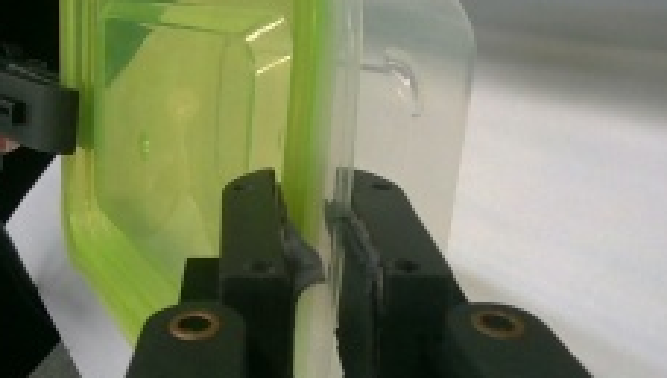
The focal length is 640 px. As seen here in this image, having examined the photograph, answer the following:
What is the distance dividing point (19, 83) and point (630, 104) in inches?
8.39

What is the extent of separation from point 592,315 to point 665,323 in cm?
1.9

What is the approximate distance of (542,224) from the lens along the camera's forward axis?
228 millimetres

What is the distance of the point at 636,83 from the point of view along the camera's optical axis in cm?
23.4

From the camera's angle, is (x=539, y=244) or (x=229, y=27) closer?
(x=229, y=27)

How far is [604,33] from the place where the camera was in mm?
253

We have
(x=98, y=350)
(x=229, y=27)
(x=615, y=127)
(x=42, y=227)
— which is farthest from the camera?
(x=42, y=227)

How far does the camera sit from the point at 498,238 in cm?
23.4

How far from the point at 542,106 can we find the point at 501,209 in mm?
44

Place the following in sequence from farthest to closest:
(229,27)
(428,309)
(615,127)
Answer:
(615,127), (229,27), (428,309)

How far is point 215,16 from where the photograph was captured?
17.1 centimetres

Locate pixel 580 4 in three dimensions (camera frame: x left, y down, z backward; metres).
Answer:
(-0.097, -0.073, -0.266)

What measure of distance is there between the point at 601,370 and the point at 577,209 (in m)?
0.054

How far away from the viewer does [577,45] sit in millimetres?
257

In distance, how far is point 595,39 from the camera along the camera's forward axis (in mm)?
253

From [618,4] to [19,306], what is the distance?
4.295 ft

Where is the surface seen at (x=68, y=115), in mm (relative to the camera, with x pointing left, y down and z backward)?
(99, -27, -226)

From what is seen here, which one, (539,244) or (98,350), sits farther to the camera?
(98,350)

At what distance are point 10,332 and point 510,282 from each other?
1.319 metres

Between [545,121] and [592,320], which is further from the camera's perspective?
[545,121]

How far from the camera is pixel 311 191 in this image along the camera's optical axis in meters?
0.089

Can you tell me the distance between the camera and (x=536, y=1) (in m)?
0.281

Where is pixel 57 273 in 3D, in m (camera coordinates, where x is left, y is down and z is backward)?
(0.185, 0.057, -0.407)
